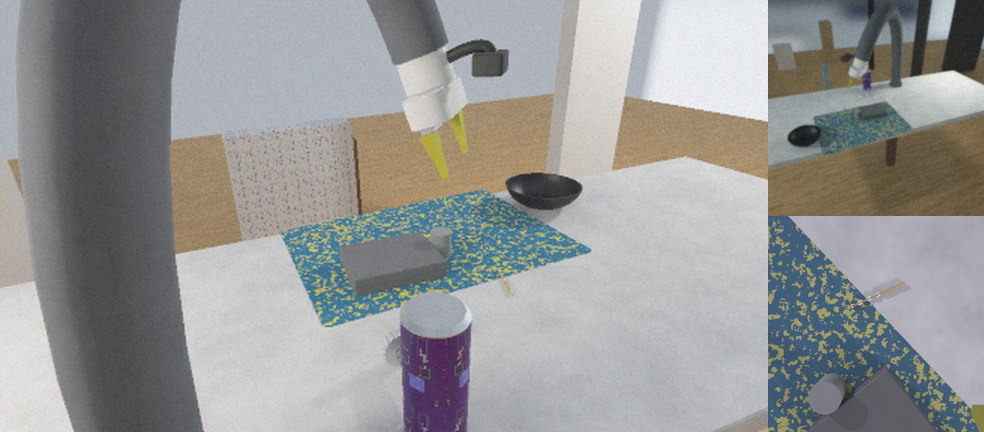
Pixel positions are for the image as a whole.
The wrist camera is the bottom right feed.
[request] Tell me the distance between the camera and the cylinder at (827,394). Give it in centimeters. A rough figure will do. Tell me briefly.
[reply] I'd say 22 cm.
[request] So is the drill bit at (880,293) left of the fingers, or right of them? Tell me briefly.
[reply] I'm going with right.
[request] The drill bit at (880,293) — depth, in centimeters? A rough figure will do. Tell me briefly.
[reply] Approximately 26 cm.
